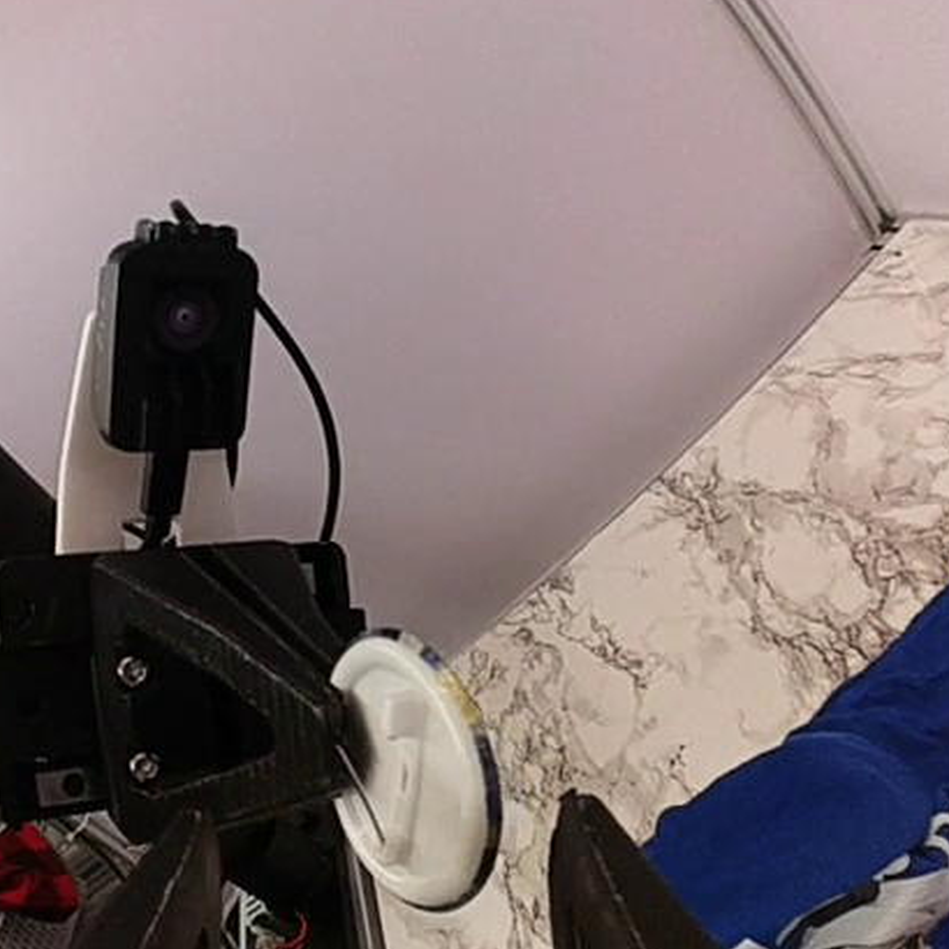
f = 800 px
Prompt: gripper pushed 8 centimetres where it points... still short of the garment @ <924, 848>?
Response: No

Prompt: What's the left-right separation from the fingertips to the garment @ <924, 848>?
Response: 18.6 centimetres to the right

